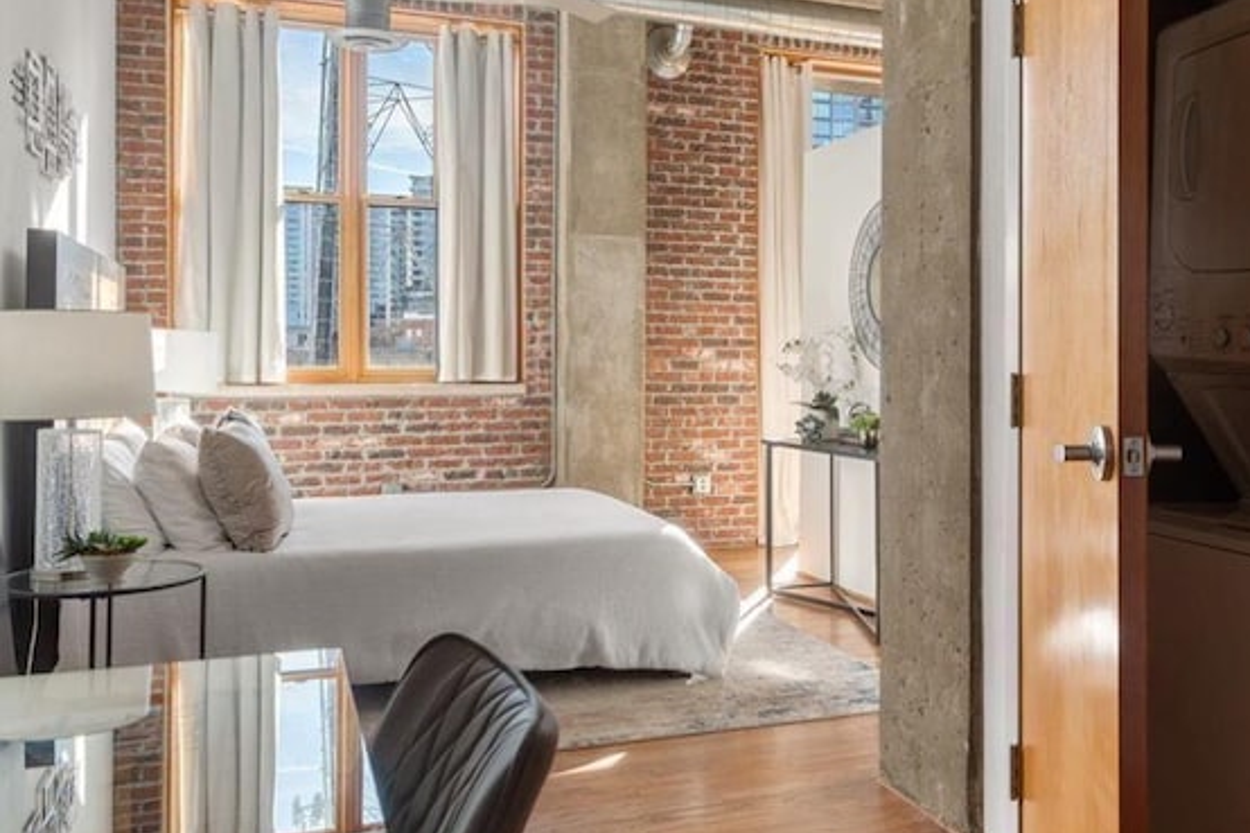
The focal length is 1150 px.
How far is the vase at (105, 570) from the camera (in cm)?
293.6
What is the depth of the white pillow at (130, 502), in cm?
370.7
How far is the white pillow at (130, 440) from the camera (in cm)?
444.5
